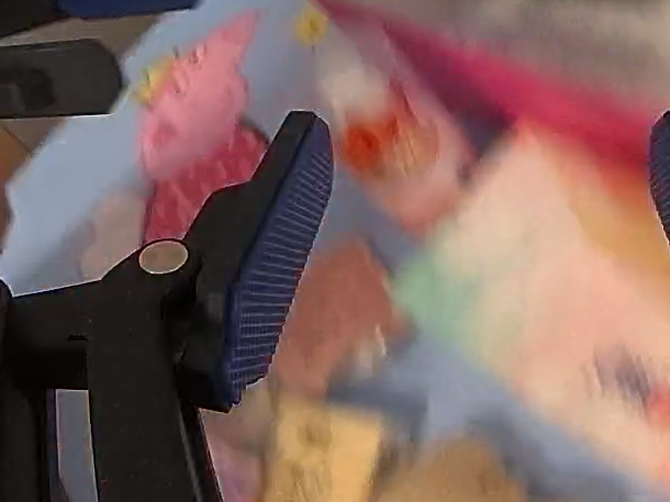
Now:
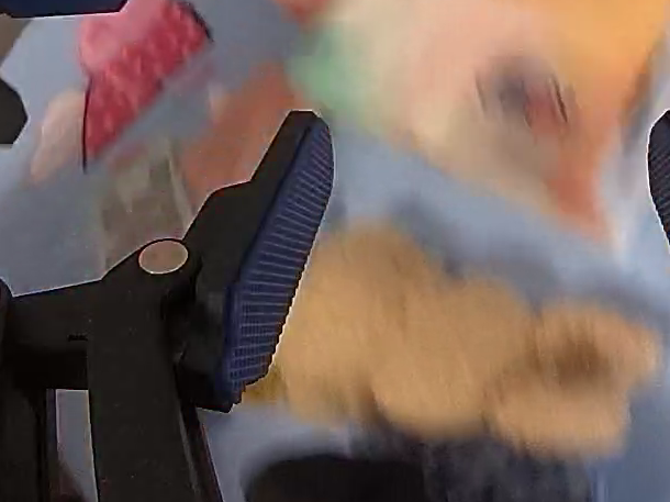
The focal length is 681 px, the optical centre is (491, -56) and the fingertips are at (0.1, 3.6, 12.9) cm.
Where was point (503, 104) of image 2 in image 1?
[621, 387]
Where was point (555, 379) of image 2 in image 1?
out of view
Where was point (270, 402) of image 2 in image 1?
out of view
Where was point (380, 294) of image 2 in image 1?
out of view
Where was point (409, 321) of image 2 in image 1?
out of view
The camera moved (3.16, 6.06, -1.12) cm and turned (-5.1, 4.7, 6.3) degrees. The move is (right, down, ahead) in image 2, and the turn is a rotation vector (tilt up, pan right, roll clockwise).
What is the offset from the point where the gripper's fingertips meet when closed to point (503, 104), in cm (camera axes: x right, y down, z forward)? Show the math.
In image 1: (621, 387)
Lens distortion: too large to triangulate
Estimated depth ≈ 17.8 cm
Right of the camera = (x - centre x) * depth / focal length = (503 - 491) * 17.8 / 681 = 0.3 cm
Down from the camera = (y - centre y) * depth / focal length = (104 - (-56)) * 17.8 / 681 = 4.2 cm
From the fingertips = (right, down, depth) - fingertips = (0.3, 4.2, 17.8) - (0.1, 3.6, 12.9) = (0.2, 0.6, 4.9) cm
Between the fingers? no
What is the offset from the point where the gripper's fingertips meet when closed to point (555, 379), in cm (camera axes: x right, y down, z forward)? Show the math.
In image 1: out of view, so can't triangulate
Estimated depth ≈ 15.1 cm
Right of the camera ≈ 1.7 cm
Down from the camera ≈ 11.3 cm
From the fingertips = (right, down, depth) - fingertips = (1.7, 11.3, 15.1) - (0.1, 3.6, 12.9) = (1.6, 7.7, 2.2) cm
Between the fingers? no
